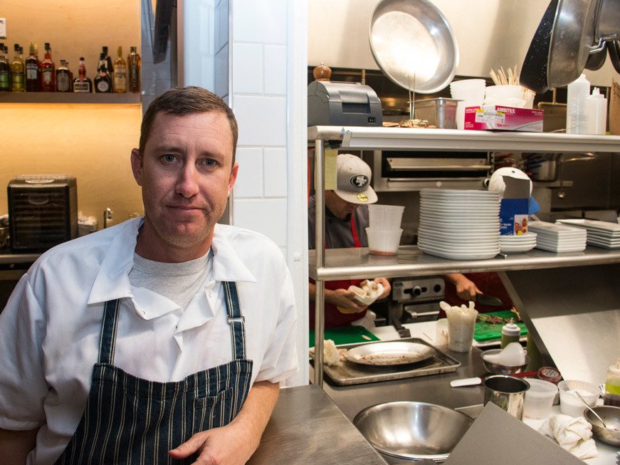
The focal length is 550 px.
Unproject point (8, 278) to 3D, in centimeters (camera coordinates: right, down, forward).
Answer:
(-191, 29, 346)

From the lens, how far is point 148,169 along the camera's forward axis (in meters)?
1.27

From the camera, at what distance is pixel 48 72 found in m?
3.99

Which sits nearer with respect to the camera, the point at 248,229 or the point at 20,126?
the point at 248,229

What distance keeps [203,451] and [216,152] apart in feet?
2.18

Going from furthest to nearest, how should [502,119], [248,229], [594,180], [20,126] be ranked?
[594,180], [20,126], [502,119], [248,229]

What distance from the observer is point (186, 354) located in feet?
4.16

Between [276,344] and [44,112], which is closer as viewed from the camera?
[276,344]

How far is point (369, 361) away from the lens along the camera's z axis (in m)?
2.33

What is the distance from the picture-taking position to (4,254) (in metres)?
3.47

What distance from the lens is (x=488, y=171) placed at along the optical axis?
4.74 m

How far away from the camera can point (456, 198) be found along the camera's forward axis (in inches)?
81.0

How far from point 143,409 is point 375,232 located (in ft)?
3.98

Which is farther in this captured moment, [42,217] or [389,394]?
[42,217]

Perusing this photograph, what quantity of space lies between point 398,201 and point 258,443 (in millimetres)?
3856

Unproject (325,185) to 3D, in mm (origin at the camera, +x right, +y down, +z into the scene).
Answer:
(54, -162, 1895)

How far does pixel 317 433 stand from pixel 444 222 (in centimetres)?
101

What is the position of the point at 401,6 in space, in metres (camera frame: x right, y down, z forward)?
(0.40, -0.98, 2.39)

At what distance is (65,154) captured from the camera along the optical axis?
4257 mm

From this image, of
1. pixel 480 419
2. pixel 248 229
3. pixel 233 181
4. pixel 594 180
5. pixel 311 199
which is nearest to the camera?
pixel 480 419

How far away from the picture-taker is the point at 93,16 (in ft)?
13.8

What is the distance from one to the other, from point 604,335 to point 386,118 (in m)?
2.23

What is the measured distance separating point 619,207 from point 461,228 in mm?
4559
